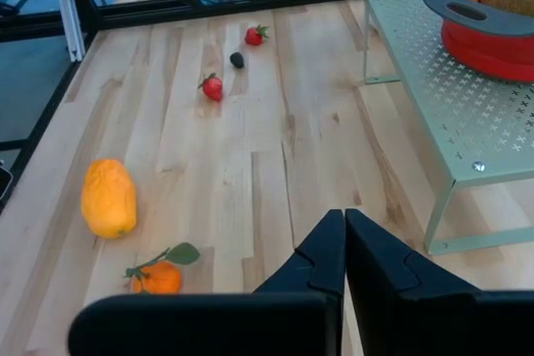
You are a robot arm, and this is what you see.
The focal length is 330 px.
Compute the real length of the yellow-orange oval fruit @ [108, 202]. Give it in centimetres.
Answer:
9.5 cm
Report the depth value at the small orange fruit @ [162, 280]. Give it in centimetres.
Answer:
32.3 cm
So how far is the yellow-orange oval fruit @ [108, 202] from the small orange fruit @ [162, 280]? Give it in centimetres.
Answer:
11.6 cm
